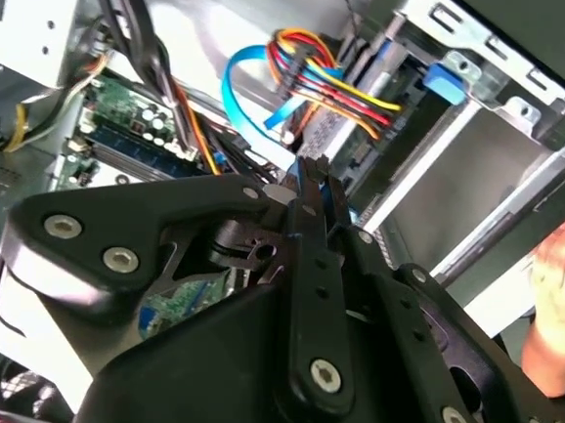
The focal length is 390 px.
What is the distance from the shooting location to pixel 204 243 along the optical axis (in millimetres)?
107

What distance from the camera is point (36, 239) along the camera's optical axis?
0.212ft

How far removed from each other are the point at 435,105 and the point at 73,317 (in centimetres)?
15.6

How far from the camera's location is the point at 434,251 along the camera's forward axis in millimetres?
239

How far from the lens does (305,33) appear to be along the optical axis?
185mm

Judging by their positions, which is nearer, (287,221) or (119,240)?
(119,240)

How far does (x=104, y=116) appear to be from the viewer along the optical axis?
0.308m

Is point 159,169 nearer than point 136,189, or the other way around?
point 136,189

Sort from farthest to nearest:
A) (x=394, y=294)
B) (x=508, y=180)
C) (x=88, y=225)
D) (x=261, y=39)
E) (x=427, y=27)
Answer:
(x=261, y=39) > (x=508, y=180) > (x=427, y=27) > (x=394, y=294) > (x=88, y=225)

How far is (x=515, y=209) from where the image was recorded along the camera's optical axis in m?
0.176

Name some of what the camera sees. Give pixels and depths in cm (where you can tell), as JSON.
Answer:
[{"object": "looping light-blue flat cable", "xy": [230, 96]}, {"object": "green circuit board", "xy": [129, 117], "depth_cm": 30.6}, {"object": "small blue plastic latch", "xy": [449, 82], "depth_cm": 15.0}, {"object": "silver sheet-metal drive cage", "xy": [501, 156], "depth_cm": 21.5}]

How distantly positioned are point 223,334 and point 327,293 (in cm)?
2.5

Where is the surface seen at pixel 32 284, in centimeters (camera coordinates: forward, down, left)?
(6.6, 1.3, 4.3)

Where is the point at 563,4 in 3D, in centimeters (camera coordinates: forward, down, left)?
(12.7, -6.9, -9.4)

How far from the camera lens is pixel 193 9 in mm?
281

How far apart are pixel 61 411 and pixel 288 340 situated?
0.331 meters

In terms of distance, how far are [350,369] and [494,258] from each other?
0.485ft

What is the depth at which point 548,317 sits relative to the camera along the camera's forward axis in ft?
1.326
